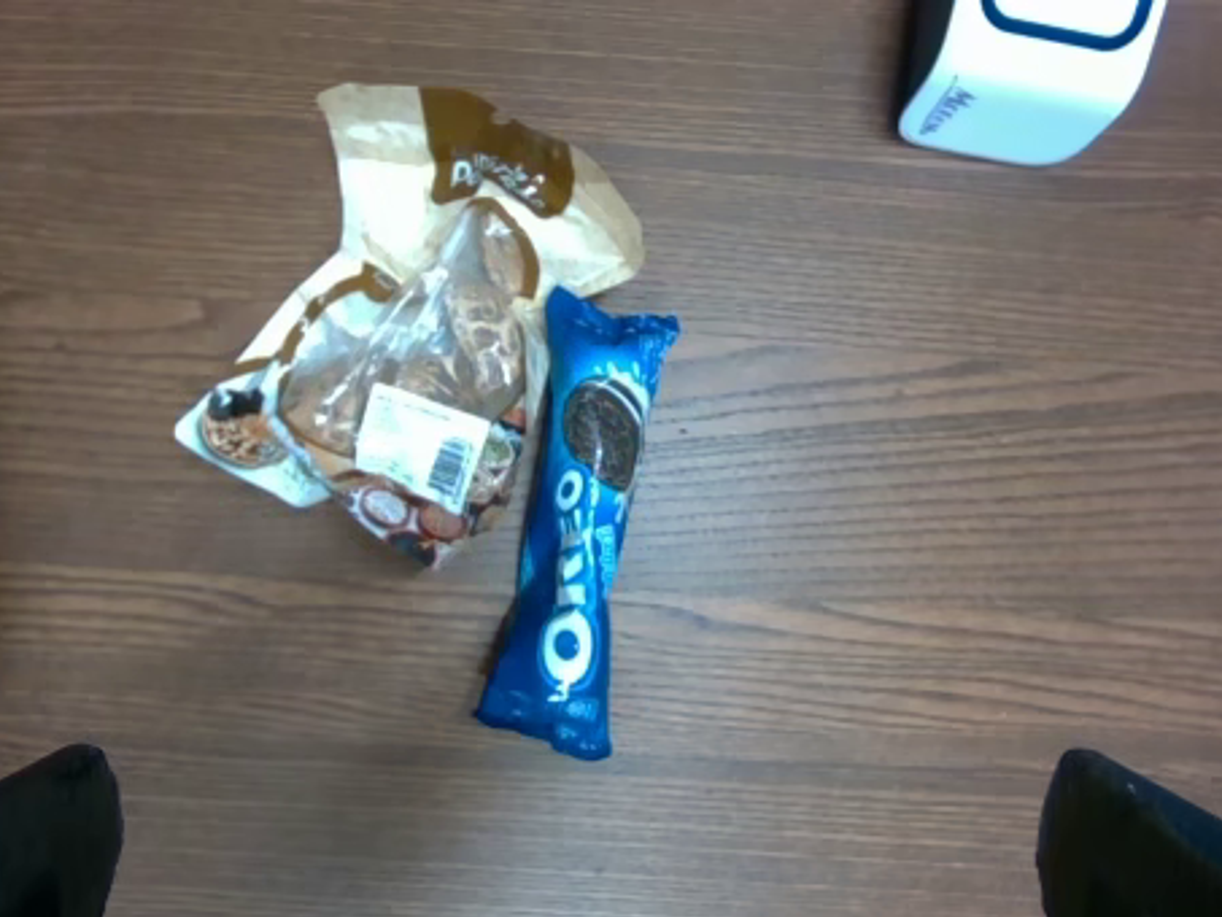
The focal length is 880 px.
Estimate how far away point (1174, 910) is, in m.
0.069
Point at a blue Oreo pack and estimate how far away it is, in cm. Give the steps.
Position in the image: (548, 686)
Edges: (543, 738), (615, 318)
Apparent size = √((615 - 543)² + (738 - 318)²) = 426 px
Actual size ≈ 18.1 cm
Depth = focal length × actual size / apparent size = 880 × 18.1 / 426 = 37.4 cm
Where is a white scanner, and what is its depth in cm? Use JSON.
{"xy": [1029, 66], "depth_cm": 36.9}
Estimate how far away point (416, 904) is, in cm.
38.7
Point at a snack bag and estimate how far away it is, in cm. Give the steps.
Position in the image: (376, 403)
Edges: (338, 500), (505, 123)
Apparent size = √((505 - 338)² + (500 - 123)²) = 412 px
Actual size ≈ 17.0 cm
Depth = focal length × actual size / apparent size = 880 × 17.0 / 412 = 36.3 cm
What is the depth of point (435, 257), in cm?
37.5
